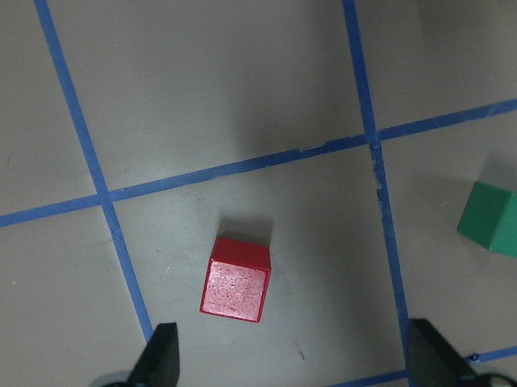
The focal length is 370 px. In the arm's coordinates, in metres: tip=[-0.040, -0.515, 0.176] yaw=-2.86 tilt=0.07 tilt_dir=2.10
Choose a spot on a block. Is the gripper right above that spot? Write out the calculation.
Block: pixel (239, 265)
Spot straight below the gripper: (272, 222)
Error right in the image ≈ -0.028 m
Error up in the image ≈ -0.021 m
Image right, in the arm's axes = (cos(yaw), sin(yaw)) = (cos(-2.86), sin(-2.86)) = (-0.961, -0.278)
Image up, in the arm's axes = (-sin(yaw), cos(yaw)) = (0.278, -0.961)
Move = error right × image right + error up × image up = -0.028 × (-0.961, -0.278) + (-0.021) × (0.278, -0.961) = (0.021, 0.028) m
Target = tip + move = (-0.040, -0.515) + (0.021, 0.028) = (-0.019, -0.487) m
Length of the move = √(0.021² + 0.028²) = 0.035 m
Lined up (within 0.02 m)? 0.035 ≥ 0.02, so no
